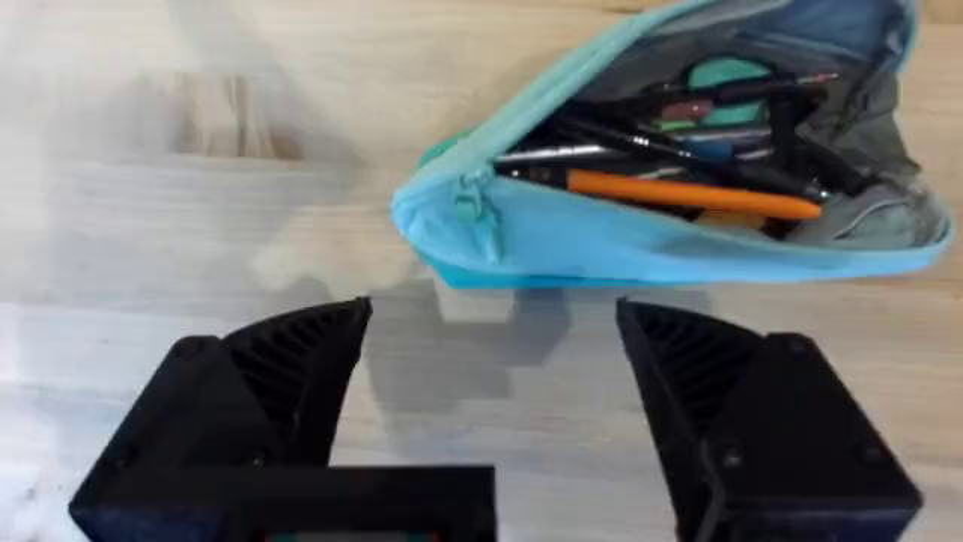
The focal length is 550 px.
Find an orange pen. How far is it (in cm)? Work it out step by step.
Position in the image: (692, 193)
Edge pixels: (571, 181), (820, 211)
Size in pixels = √((820 − 571)² + (211 − 181)²) = 251 px
True size ≈ 11.3 cm
Distance from the camera = focal length × true size ÷ size in pixels = 550 × 11.3 ÷ 251 = 24.8 cm
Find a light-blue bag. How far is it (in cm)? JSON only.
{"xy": [662, 226], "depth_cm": 20.5}
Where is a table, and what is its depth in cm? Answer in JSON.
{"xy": [182, 181], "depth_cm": 31.4}
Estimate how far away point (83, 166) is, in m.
0.318
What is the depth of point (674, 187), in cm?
25.1
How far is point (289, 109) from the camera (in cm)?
30.9
